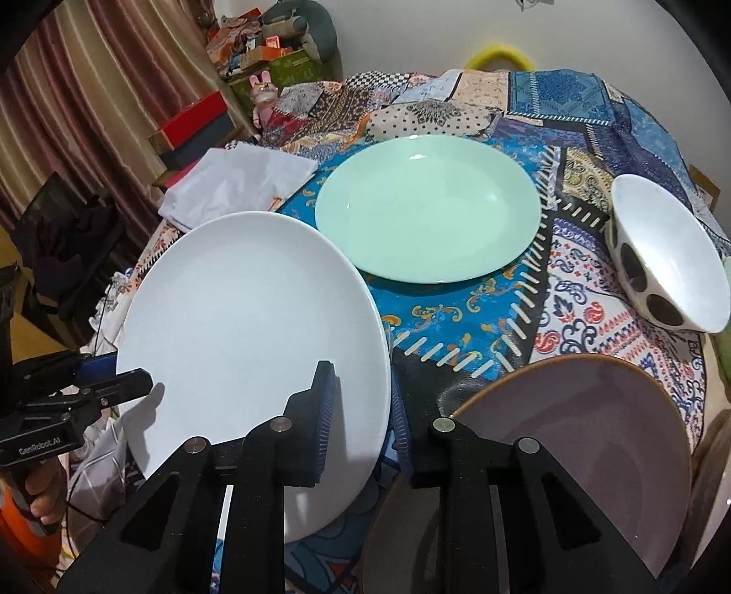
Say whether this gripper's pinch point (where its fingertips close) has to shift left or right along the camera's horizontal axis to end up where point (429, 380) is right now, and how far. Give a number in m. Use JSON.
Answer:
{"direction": "right", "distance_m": 0.037}

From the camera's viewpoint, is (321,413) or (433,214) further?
(433,214)

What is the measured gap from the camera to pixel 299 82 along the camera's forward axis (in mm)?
1123

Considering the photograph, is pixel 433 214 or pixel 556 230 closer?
pixel 556 230

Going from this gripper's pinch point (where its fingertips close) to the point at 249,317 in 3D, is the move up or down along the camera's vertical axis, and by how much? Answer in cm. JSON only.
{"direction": "up", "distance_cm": 2.9}

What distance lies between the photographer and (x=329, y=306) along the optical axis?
0.14 metres

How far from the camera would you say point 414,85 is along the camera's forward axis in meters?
0.64

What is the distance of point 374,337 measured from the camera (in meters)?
0.12

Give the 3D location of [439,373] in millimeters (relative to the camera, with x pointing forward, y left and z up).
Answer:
(144, -44, -37)

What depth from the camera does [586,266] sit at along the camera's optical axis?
0.15 m

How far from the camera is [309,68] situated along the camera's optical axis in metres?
1.11

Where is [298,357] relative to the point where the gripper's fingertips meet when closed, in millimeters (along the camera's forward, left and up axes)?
(7, 30, 10)

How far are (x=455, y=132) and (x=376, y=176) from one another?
28.8cm

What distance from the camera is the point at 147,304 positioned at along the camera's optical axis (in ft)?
0.53

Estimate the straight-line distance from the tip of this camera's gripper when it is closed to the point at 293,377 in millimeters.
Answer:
33

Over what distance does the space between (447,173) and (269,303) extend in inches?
7.73

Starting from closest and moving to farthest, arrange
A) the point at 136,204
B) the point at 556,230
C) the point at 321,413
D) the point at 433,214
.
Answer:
the point at 321,413, the point at 556,230, the point at 433,214, the point at 136,204

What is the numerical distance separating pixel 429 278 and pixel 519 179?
13.5 cm

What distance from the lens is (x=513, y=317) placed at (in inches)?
5.58

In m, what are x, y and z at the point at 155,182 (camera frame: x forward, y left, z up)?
(0.805, 0.778, 0.463)

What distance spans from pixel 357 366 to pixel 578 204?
0.723 feet

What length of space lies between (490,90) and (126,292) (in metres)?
1.03

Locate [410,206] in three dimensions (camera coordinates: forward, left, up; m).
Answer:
(0.220, -0.044, 0.080)

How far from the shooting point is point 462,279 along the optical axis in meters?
0.16

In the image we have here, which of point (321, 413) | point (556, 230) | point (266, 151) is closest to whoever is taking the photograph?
point (321, 413)

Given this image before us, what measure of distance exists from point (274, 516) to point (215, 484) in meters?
0.03
